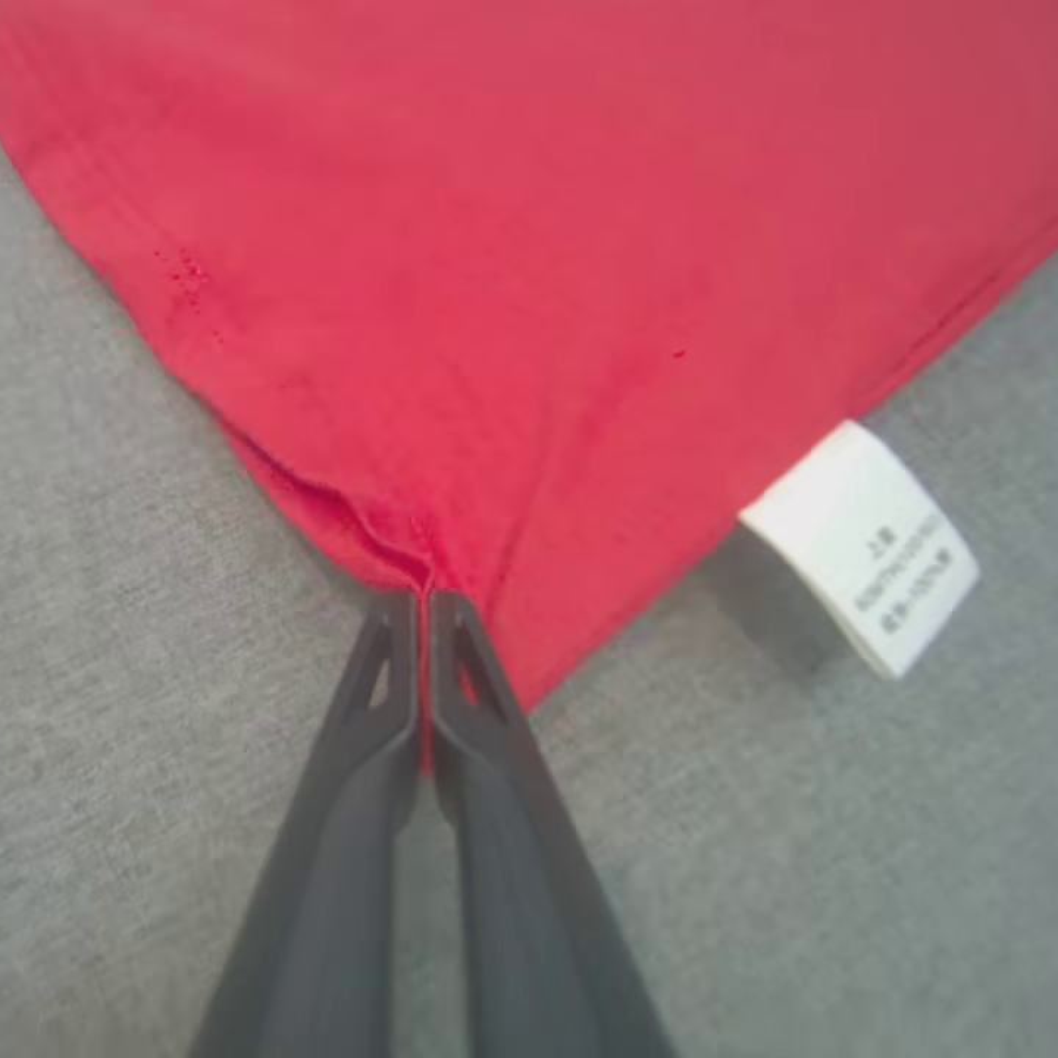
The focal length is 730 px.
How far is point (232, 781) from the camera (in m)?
0.115
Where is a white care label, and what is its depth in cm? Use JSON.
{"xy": [861, 547], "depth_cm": 10.0}
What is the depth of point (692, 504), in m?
0.121
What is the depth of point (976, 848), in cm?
11.5
